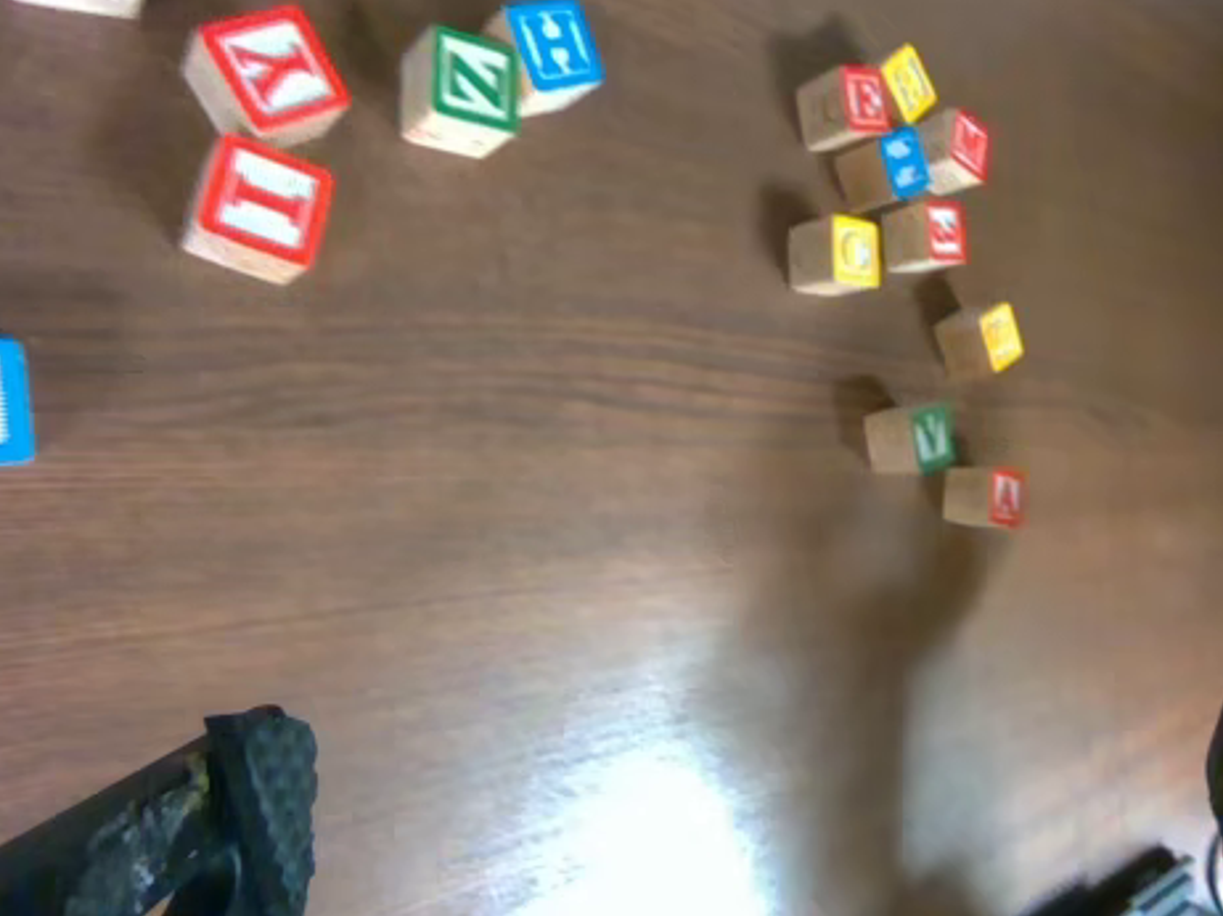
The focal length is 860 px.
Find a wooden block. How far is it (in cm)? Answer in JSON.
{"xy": [266, 191], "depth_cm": 24.4}
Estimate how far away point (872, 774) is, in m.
0.44
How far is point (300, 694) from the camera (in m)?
0.28
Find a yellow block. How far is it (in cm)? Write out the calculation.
Pixel: (906, 75)
Edge pixels: (895, 53), (923, 113)
Size in the image = √((923 - 895)² + (113 - 53)²) = 66 px
Real size ≈ 3.2 cm
Depth = focal length · real size / size in the image = 860 · 3.2 / 66 = 41.7 cm
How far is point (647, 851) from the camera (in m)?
0.36
